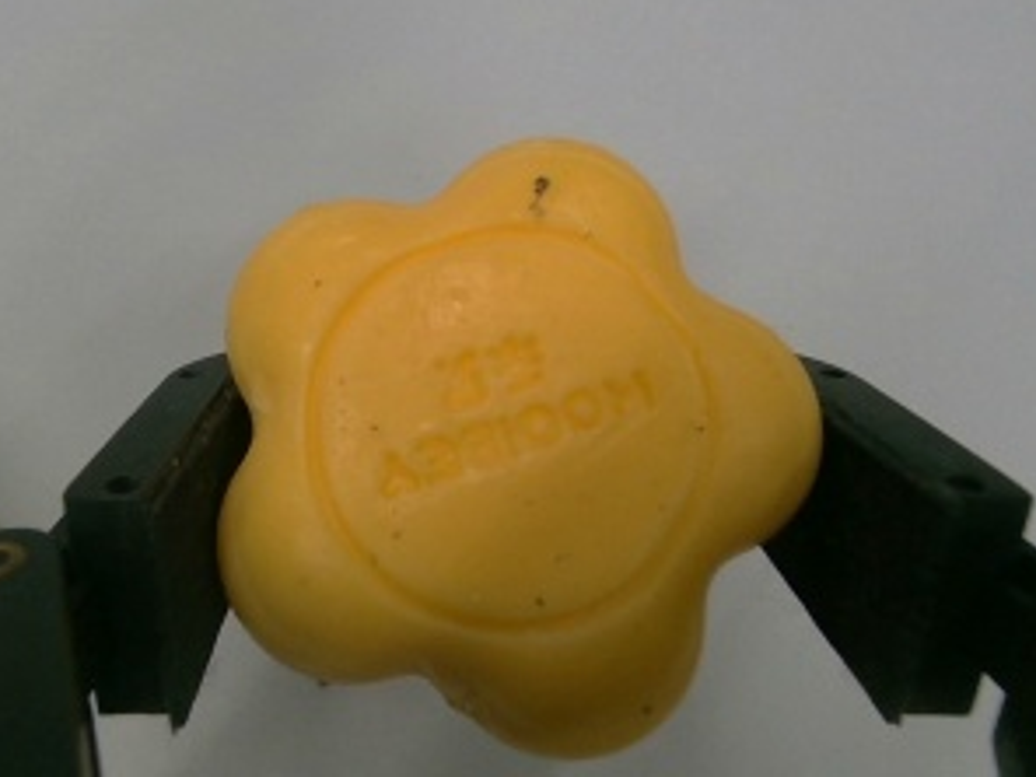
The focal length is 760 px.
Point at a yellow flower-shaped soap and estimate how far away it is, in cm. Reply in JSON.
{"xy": [540, 435], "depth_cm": 6.8}
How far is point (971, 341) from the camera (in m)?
0.146
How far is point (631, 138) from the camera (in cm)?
15.8
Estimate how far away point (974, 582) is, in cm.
6.7
